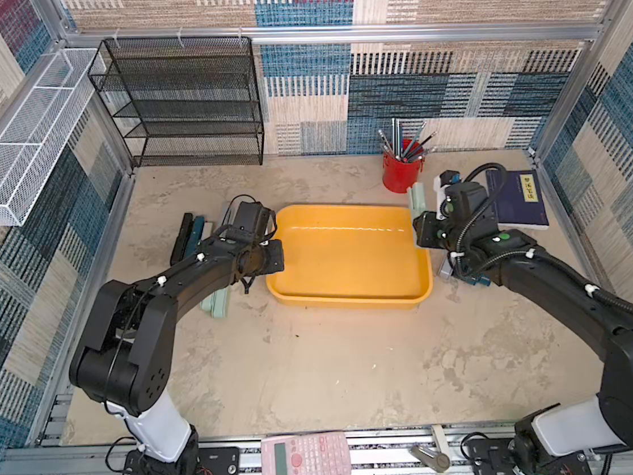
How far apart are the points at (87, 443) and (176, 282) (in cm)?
48.3
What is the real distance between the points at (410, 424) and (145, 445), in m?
0.470
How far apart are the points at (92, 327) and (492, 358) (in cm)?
74.4
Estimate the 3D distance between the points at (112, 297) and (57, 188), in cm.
57.5
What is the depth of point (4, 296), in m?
0.779
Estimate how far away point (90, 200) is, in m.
1.079
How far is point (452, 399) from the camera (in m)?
0.829
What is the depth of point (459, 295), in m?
0.963
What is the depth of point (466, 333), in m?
0.909
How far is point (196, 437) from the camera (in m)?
0.686
